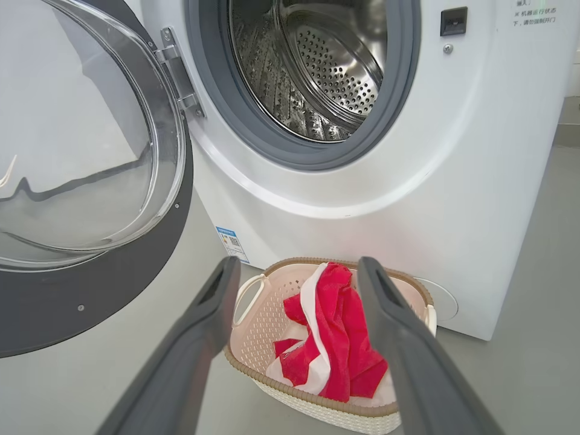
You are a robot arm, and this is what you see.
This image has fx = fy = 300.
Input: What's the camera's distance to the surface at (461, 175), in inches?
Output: 14 in
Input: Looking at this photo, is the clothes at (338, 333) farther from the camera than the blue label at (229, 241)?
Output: no
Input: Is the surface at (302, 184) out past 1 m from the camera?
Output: no
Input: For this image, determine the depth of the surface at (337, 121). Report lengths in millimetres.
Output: 793 mm
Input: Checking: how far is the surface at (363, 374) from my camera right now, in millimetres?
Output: 413 mm
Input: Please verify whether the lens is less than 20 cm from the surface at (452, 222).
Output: no
